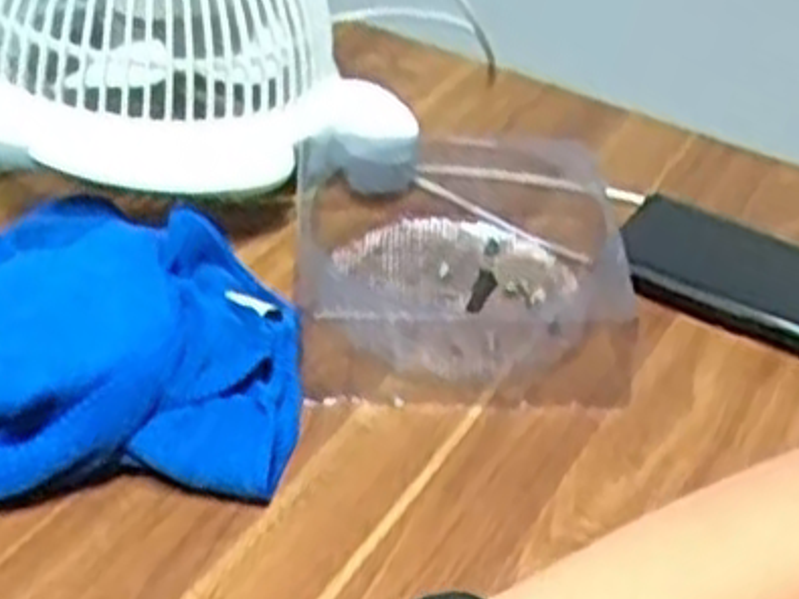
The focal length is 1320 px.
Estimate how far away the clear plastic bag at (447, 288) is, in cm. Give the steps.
Edge pixels: (296, 275), (630, 275)
Actual size ≈ 17.7 cm
Apparent size = 630 - 296 = 334 px
Depth = focal length * actual size / apparent size = 1320 * 17.7 / 334 = 70.0 cm
